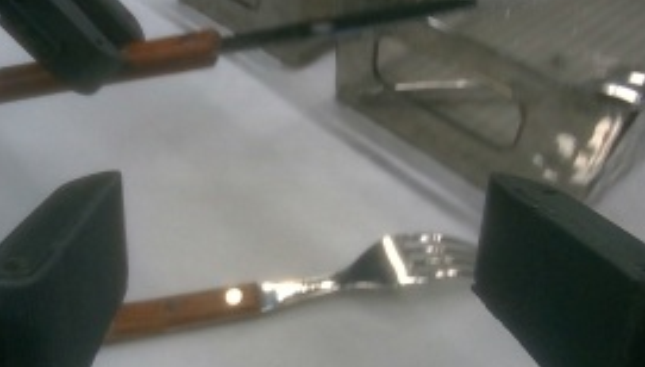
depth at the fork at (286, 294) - 22.5 cm.
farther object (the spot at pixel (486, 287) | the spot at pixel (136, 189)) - The spot at pixel (136, 189).
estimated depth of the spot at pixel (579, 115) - 21.2 cm.
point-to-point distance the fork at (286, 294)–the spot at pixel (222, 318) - 2.9 cm.
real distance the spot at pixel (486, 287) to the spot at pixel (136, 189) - 21.1 cm.
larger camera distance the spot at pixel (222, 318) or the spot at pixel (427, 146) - The spot at pixel (427, 146).
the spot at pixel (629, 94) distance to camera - 32.9 cm.
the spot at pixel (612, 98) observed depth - 20.4 cm.
